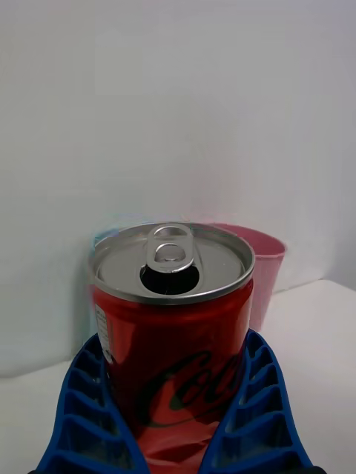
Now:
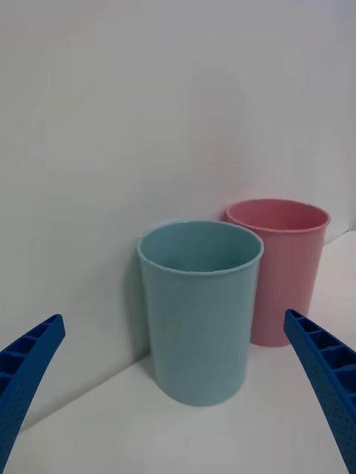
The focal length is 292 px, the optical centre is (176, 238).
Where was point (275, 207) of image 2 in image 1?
[243, 233]
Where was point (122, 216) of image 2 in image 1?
[81, 211]
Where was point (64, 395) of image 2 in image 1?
out of view
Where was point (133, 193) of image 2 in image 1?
[97, 191]
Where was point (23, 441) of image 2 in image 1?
out of view
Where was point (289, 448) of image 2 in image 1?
out of view
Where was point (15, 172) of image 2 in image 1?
out of view
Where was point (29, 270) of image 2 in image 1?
out of view
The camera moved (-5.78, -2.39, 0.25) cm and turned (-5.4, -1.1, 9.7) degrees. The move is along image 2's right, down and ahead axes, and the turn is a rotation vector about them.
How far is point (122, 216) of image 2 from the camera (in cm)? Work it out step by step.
Same point in image 1: (81, 211)
Lens distortion: small
Corrected for the turn = (81, 211) rotated by (5.4, 1.1, -9.7) degrees = (81, 199)
Disparity in x = 81 - 122 = -41 px
Pixels from centre = 81 - 176 = -95 px
Depth = (focal length × move right - pixels from centre × move ahead) / disparity = (292 × (-5.78) - (-95) × 0.25) / (-41) = (-1687.76 - (-23.75)) / (-41) = -1664.01 / (-41) = 40.6 cm
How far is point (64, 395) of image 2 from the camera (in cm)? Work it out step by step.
Same point in image 1: out of view, so can't triangulate
Estimated depth ≈ 42.3 cm
